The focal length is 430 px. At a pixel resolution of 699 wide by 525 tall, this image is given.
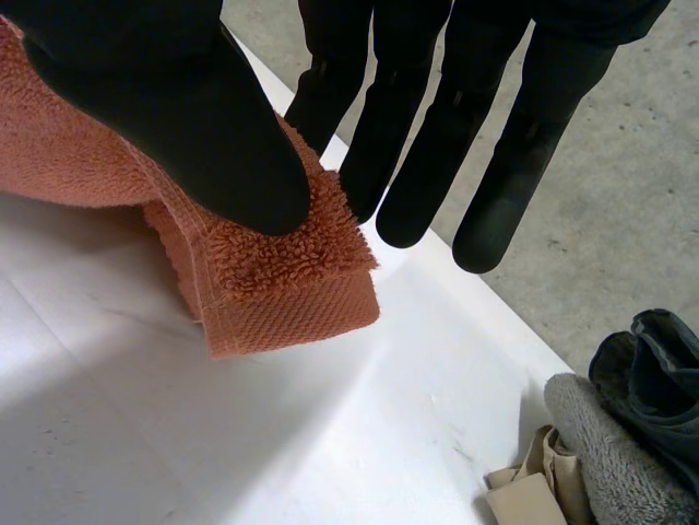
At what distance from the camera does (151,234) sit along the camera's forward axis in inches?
9.28

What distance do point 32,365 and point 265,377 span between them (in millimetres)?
100

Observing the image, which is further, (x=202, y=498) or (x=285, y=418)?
(x=285, y=418)

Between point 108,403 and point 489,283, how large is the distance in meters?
0.568

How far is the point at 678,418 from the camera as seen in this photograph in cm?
20.7

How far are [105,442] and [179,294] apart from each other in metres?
0.083

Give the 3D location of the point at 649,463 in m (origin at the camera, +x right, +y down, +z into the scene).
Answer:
(0.155, 0.104, 0.218)

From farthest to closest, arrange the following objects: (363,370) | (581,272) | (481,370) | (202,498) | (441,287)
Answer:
(581,272) → (441,287) → (481,370) → (363,370) → (202,498)

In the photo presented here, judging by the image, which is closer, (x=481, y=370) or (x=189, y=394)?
(x=189, y=394)

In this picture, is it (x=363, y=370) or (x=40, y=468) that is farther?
(x=363, y=370)

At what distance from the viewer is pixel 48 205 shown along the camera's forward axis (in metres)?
0.204

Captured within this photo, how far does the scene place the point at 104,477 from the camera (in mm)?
141

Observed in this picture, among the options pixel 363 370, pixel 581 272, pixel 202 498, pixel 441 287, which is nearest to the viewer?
pixel 202 498

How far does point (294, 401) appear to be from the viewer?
21.9 centimetres

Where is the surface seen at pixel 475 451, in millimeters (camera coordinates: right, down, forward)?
(89, 132, 294)

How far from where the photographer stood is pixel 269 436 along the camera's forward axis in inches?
7.64

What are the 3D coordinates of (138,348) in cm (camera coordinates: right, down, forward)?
(-8.8, 3.8, 18.2)

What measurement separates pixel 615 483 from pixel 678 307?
0.452m

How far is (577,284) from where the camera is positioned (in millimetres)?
594

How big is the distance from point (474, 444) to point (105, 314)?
0.815 feet

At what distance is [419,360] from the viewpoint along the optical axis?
0.333 meters

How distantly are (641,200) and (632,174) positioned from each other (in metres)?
0.035

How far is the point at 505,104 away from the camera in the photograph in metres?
0.577
